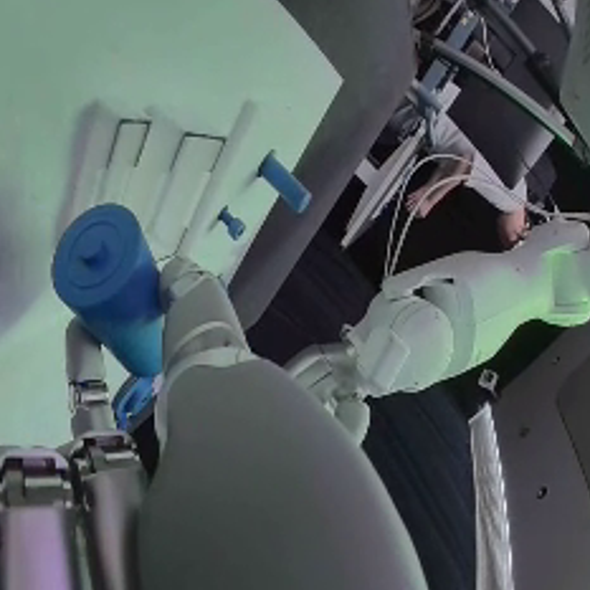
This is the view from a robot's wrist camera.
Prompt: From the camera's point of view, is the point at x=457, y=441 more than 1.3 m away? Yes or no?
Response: yes

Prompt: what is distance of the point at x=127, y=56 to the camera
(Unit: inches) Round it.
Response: 5

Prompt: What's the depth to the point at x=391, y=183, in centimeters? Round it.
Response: 170

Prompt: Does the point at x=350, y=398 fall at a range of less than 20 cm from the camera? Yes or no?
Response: no

